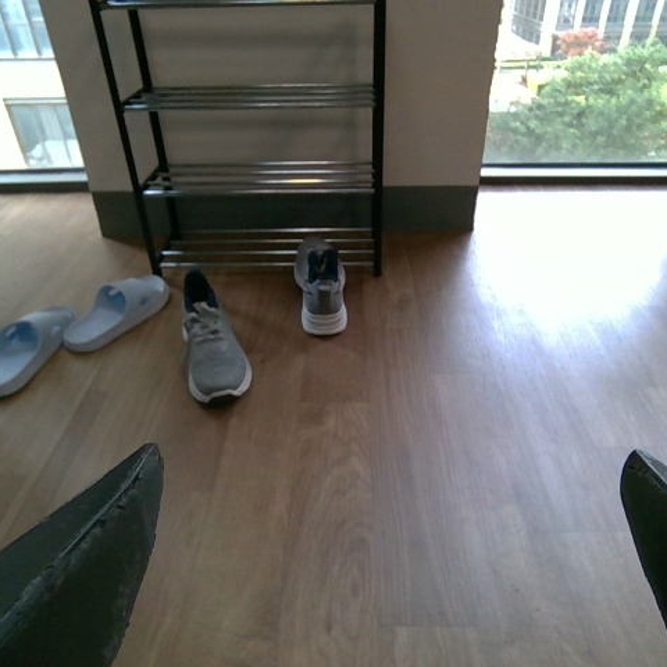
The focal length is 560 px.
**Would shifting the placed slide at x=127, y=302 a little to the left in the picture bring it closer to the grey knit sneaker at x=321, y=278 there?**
no

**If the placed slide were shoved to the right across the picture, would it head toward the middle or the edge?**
the middle

